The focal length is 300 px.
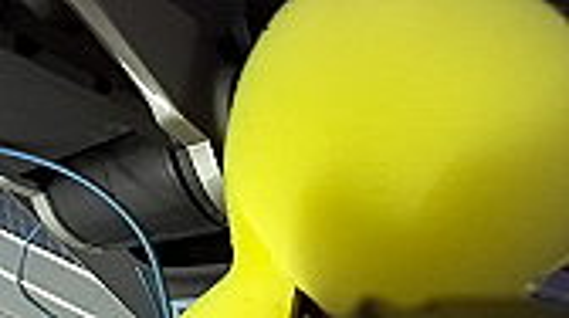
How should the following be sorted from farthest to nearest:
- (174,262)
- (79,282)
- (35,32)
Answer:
(79,282), (174,262), (35,32)

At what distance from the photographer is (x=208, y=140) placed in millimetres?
163

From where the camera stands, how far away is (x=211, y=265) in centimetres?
27.5

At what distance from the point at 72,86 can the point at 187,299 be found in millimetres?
281

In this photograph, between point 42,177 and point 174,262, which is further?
point 174,262

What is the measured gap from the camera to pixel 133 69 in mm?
143

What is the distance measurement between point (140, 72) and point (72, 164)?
10.9 cm

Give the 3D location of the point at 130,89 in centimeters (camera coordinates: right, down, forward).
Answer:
(-7.1, -3.5, 14.4)

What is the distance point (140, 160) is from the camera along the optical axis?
0.601 ft

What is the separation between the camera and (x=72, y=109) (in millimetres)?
143

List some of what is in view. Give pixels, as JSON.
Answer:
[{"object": "yellow-green sponge", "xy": [397, 147]}]

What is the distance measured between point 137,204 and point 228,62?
0.363 feet

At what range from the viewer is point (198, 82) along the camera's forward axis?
6.57 inches

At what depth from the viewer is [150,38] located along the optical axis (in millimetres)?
150

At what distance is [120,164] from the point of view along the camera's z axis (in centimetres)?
18.9

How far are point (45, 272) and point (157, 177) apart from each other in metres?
1.031

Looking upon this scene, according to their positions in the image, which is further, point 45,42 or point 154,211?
point 154,211

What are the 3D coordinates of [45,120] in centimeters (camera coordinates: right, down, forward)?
(-11.7, -2.1, 14.9)
